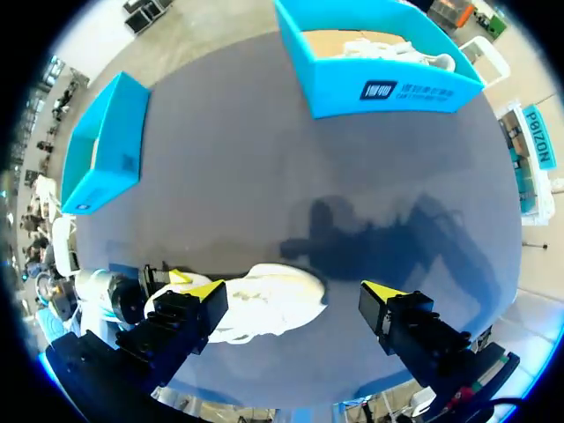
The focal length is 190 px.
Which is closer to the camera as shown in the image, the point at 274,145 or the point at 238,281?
the point at 238,281

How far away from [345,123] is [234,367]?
0.542 metres

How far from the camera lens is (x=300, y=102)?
0.295m

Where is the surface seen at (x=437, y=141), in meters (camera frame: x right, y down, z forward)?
(0.296, -0.156, 0.275)

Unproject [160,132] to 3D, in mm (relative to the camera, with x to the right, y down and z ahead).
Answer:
(-311, -196, 316)

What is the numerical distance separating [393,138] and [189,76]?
501 millimetres

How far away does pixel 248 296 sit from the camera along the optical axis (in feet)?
0.727

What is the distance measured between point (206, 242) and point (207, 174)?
0.405ft

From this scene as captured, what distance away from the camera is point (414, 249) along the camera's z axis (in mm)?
277

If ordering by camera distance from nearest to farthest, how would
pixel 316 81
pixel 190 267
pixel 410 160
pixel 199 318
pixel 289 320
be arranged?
pixel 199 318, pixel 316 81, pixel 289 320, pixel 410 160, pixel 190 267

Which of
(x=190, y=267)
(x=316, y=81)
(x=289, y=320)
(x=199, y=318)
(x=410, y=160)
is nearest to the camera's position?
(x=199, y=318)

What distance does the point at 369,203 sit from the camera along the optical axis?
11.20 inches

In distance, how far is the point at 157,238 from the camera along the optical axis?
1.013 ft

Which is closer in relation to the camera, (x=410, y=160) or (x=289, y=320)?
(x=289, y=320)

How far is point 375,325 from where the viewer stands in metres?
0.083

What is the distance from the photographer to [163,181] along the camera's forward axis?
31.1 centimetres

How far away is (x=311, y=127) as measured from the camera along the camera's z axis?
293 millimetres

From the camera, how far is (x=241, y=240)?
29.7cm

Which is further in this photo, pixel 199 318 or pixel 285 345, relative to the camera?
pixel 285 345

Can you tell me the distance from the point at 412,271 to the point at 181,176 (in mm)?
471

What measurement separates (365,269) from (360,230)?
0.066m

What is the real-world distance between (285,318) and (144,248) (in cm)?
34.4

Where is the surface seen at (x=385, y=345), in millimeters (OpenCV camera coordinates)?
(45, 64, 68)
